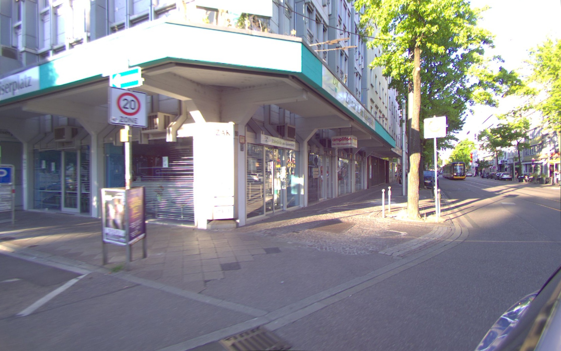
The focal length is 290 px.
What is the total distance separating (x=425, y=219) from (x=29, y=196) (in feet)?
49.2

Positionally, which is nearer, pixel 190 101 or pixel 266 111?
pixel 190 101

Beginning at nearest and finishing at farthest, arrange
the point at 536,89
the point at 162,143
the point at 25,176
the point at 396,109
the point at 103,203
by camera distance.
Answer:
1. the point at 103,203
2. the point at 25,176
3. the point at 162,143
4. the point at 536,89
5. the point at 396,109

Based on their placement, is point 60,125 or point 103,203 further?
point 60,125

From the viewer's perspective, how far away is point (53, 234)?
23.2 ft

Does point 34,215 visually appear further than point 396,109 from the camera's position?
No

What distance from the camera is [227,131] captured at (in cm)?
745

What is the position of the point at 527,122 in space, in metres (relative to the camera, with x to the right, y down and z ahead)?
(42.61, -8.08, 49.32)

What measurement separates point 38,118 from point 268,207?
10.2 m

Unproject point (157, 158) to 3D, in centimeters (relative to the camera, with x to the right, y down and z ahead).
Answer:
(-741, -79, 1805)

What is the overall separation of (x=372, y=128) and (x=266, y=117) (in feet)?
20.0

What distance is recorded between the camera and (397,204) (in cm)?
1273

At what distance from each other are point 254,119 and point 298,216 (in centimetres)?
323

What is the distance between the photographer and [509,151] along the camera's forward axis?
7416 cm

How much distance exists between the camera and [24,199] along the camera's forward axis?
11792mm

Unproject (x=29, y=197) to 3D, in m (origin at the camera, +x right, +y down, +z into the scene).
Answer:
(-9.99, 0.98, 11.70)

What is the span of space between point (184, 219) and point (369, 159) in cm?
1963

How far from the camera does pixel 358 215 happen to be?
968 cm

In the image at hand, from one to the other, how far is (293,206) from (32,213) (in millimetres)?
9534

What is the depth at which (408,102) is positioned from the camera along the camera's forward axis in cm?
2476

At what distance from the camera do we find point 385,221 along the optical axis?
8.57m

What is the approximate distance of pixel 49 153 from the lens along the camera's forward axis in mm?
12426

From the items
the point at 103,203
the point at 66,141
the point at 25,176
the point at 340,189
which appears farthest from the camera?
the point at 340,189
